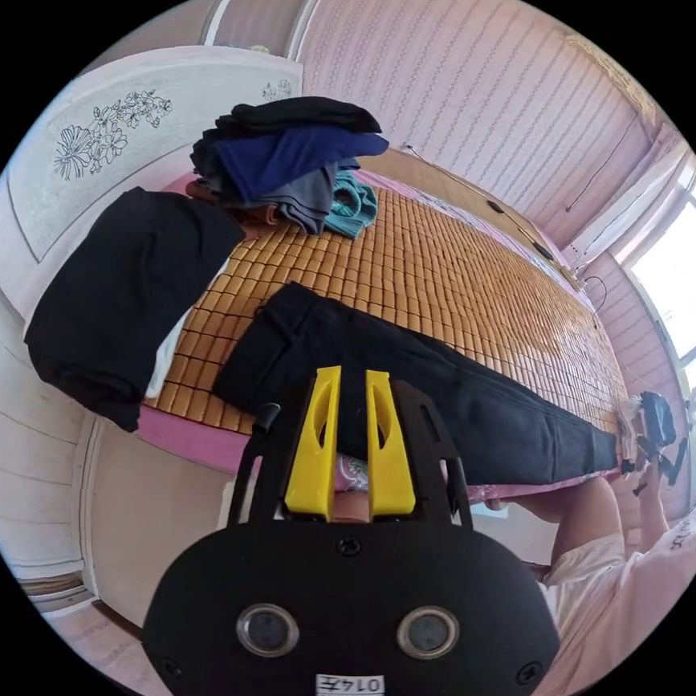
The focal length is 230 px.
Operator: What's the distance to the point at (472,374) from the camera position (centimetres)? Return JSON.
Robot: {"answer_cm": 33.1}
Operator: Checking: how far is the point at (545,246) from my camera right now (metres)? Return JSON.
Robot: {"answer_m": 1.053}
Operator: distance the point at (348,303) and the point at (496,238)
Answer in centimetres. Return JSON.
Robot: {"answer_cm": 83.2}
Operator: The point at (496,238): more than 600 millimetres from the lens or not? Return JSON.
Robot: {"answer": true}
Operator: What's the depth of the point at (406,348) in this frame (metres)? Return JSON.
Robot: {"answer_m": 0.320}
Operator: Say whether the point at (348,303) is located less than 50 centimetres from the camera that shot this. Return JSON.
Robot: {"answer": true}
